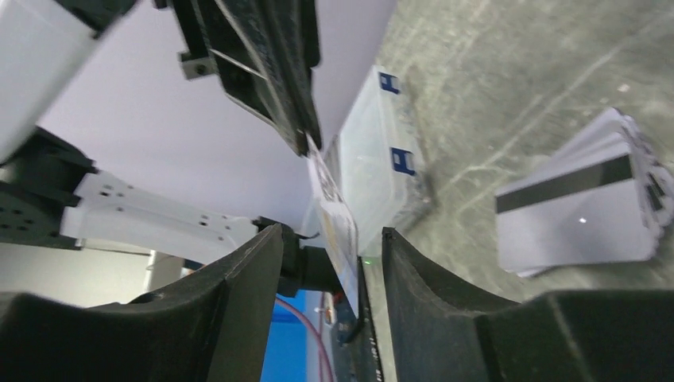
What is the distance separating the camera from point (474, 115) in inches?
11.49

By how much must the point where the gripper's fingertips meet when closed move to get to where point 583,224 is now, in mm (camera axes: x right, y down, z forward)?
(128, -1, 24)

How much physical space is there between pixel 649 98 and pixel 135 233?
1.463 ft

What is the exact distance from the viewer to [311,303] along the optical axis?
2.135 ft

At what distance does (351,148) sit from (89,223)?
0.304 m

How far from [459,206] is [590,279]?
0.121 m

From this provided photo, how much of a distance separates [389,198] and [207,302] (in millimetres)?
260

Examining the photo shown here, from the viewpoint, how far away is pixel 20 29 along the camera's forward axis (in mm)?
228

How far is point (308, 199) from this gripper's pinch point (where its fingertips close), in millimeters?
668

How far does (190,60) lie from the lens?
0.612 feet

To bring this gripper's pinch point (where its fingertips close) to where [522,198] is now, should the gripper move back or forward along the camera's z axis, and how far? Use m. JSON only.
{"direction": "forward", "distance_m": 0.064}

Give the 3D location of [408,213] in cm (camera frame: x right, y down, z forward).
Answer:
(6.3, 2.4, 33.7)

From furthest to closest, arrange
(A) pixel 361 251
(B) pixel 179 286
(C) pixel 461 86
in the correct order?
1. (A) pixel 361 251
2. (C) pixel 461 86
3. (B) pixel 179 286

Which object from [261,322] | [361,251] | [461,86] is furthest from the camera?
[361,251]

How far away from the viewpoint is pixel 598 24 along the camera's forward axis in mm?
198

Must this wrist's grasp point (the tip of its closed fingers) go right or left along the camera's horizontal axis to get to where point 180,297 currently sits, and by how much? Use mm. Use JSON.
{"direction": "left", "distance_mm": 29}

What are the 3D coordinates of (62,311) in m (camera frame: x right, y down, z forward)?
(-0.031, 0.013, 0.038)

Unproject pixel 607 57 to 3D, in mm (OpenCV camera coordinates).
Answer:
(146, -73, 189)

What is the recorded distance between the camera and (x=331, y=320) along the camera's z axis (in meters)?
0.516

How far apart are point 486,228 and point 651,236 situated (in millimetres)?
112

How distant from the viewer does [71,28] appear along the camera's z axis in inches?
9.03

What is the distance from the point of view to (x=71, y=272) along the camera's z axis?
2.296 m

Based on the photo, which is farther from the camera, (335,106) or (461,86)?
(335,106)

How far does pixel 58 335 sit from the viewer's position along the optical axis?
0.122 ft

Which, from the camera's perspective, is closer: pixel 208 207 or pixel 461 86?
pixel 461 86

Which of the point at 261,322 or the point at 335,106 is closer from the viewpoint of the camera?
the point at 261,322

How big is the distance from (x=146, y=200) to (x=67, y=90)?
14.01 inches
